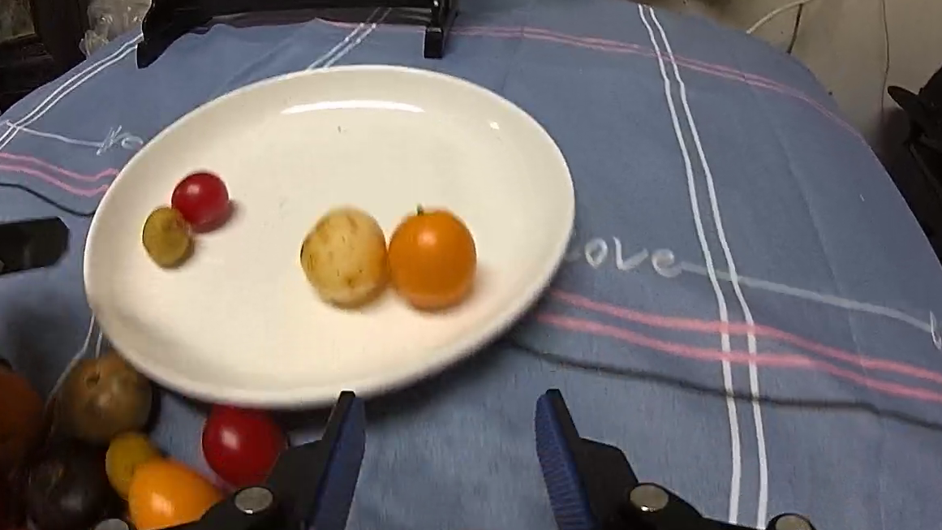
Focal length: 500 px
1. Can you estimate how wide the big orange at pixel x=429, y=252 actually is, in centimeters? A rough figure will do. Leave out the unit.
4
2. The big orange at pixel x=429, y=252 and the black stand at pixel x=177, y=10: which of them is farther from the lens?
black stand
